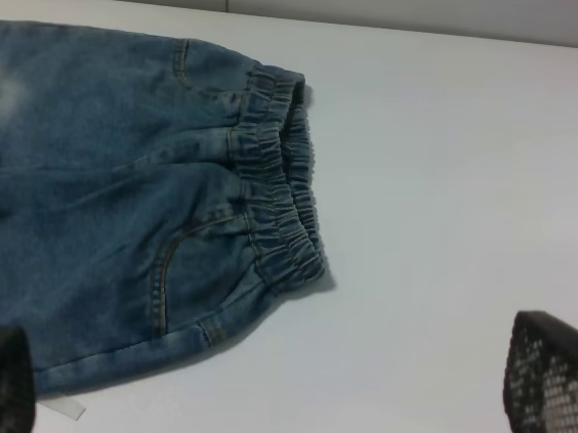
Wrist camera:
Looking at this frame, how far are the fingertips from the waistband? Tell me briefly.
363 millimetres in a straight line.
